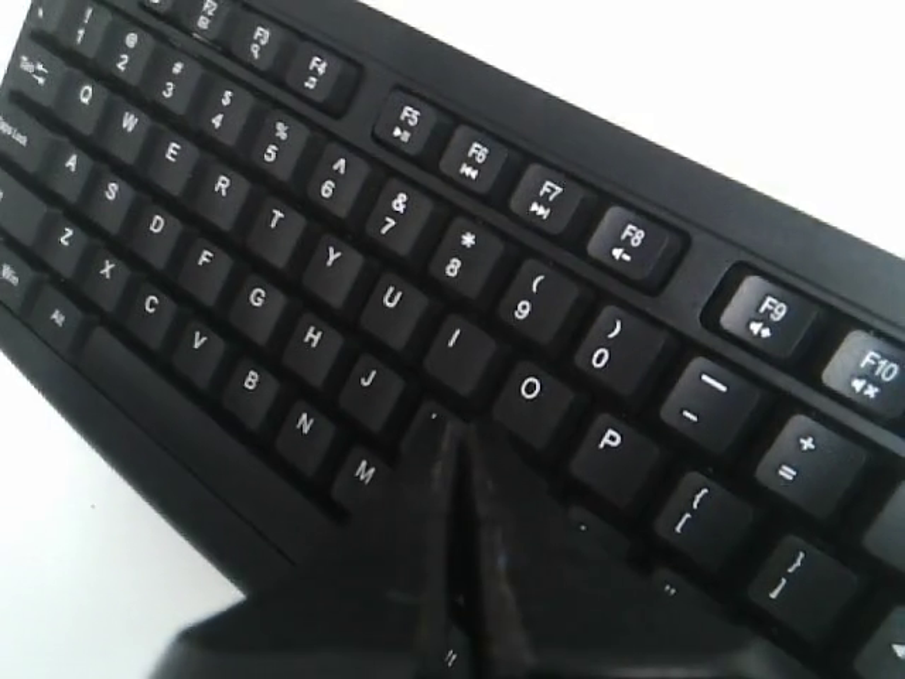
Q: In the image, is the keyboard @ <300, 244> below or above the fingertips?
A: Above
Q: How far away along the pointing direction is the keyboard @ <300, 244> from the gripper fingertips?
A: 66 mm
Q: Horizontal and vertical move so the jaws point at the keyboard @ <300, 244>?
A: Left 38 mm; up 29 mm
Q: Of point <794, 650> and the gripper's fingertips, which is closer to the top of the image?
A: The gripper's fingertips
